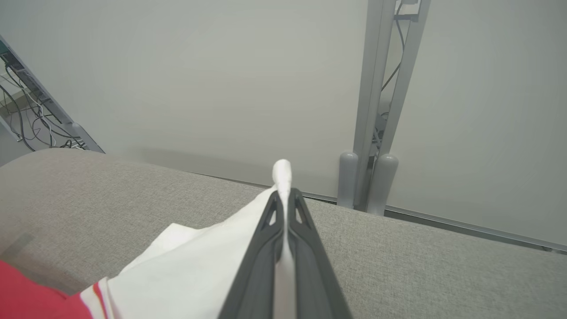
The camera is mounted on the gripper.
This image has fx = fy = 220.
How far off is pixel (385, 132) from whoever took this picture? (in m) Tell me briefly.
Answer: Estimated at 0.394 metres.
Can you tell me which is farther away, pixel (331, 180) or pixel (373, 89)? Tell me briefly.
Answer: Pixel (331, 180) is more distant.
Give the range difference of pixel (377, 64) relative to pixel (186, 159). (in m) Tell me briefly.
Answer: Close to -0.328 metres.
